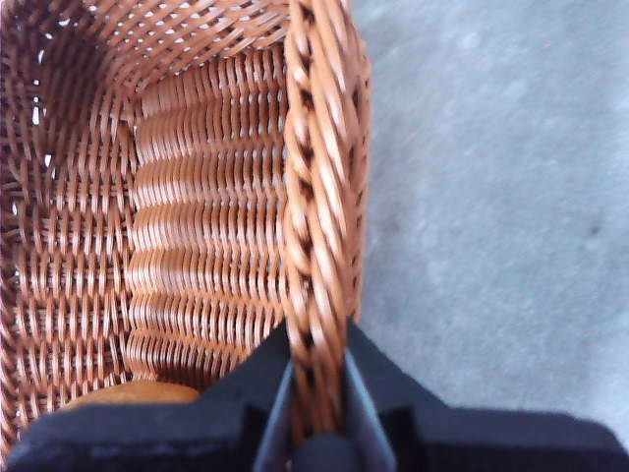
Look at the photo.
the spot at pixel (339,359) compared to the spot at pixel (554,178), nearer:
the spot at pixel (339,359)
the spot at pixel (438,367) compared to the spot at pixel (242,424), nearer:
the spot at pixel (242,424)
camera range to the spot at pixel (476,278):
226 mm
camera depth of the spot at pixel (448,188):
240 mm
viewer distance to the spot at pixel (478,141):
236 mm
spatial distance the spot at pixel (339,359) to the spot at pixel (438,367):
141 mm
